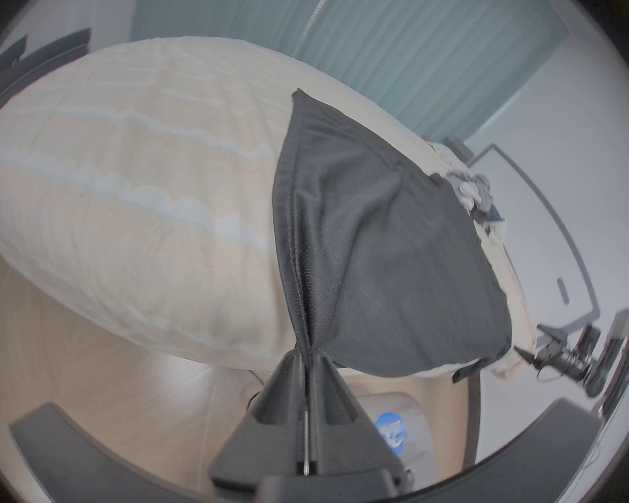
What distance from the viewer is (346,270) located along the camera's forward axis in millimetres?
130

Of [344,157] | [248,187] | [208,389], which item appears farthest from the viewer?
[208,389]

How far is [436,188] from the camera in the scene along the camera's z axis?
0.38 meters

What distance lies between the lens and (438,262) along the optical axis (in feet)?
0.69

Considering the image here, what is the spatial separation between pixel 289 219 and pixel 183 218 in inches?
2.51

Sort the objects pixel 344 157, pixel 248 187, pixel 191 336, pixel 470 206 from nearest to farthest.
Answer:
pixel 191 336
pixel 248 187
pixel 344 157
pixel 470 206

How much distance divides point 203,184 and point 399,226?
18.9 cm

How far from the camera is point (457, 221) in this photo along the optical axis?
1.099 ft

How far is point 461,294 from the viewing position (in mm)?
212

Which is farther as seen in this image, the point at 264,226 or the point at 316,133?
the point at 316,133

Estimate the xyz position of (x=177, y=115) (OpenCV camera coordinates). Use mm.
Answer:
(-126, -130, 123)

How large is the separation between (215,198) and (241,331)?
0.08 metres

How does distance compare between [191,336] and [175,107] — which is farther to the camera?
[175,107]

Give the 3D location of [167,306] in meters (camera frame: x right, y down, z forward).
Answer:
(-0.078, 0.029, 0.078)

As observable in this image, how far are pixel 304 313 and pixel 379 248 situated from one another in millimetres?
94

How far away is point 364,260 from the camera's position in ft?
0.47

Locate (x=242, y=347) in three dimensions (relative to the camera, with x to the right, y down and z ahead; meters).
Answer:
(-0.045, 0.060, 0.102)

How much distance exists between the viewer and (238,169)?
125 millimetres

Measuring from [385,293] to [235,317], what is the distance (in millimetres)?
112

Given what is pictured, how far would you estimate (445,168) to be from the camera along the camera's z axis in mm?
890

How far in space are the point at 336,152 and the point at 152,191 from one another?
192mm

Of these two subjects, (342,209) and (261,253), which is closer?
(261,253)

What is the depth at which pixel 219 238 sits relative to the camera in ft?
0.31
